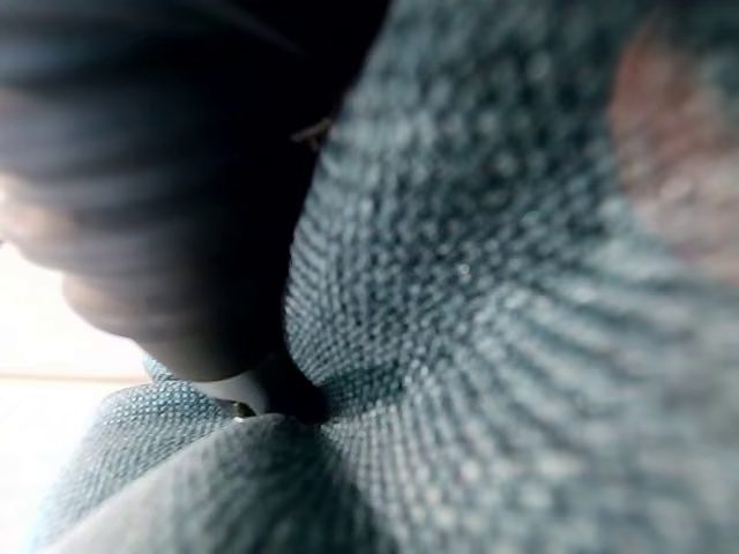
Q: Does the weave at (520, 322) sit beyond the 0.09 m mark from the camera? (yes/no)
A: no
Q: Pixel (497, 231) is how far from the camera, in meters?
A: roughly 0.054 m
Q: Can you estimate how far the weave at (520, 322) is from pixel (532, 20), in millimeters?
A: roughly 39 mm
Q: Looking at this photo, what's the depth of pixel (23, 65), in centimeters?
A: roughly 3.2 cm
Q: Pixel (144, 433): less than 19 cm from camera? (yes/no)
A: yes
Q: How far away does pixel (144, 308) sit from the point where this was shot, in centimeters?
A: roughly 7.5 cm
